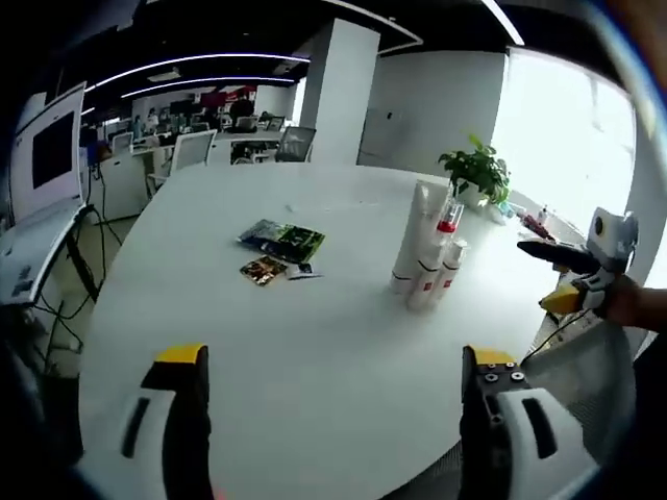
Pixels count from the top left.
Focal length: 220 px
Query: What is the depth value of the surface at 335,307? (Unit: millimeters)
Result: 312 mm
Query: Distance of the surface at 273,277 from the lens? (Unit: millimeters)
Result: 344 mm
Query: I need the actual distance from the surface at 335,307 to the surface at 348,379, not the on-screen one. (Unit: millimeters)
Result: 113 mm
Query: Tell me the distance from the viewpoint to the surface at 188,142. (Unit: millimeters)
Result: 1196 mm
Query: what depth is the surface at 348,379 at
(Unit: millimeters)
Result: 220 mm
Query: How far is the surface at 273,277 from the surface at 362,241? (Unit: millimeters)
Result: 222 mm
